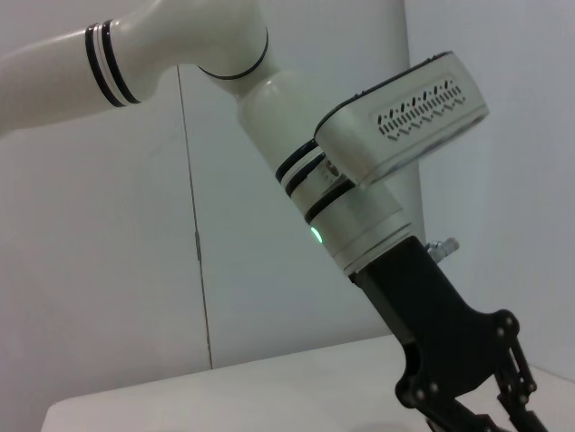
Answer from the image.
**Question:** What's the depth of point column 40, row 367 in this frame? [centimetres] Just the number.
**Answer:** 76.2

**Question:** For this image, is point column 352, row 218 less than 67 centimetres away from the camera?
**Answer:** yes

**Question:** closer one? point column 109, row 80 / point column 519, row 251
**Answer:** point column 109, row 80

